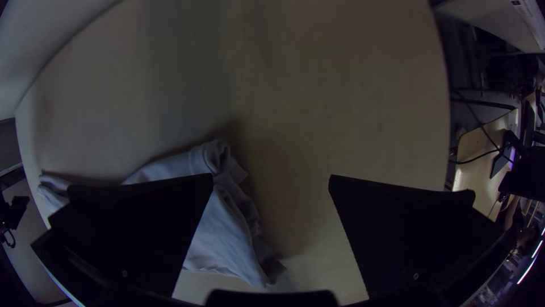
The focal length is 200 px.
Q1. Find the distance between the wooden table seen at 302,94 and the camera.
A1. The camera is 19.8 centimeters from the wooden table seen at 302,94.

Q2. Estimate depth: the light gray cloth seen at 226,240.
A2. Roughly 17.8 centimeters.

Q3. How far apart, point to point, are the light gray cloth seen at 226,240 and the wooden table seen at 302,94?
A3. Just about 17.4 centimeters.

